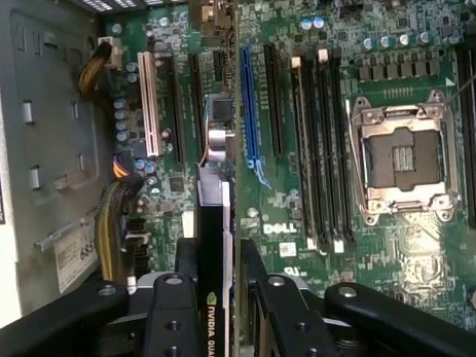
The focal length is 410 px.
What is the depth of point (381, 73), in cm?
30.8
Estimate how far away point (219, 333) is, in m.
0.151
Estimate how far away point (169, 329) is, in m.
0.091
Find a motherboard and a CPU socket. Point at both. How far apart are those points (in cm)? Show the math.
Motherboard: pixel (377, 157), depth ≈ 31.6 cm
CPU socket: pixel (403, 143), depth ≈ 31.3 cm
Offset in the image plane ≈ 2.2 cm
Depth offset = 31.6 − 31.3 = 0.3 cm
Total distance = √(offset in the image plane² + depth offset²) = √(2.2² + 0.3²) = 2.2 cm
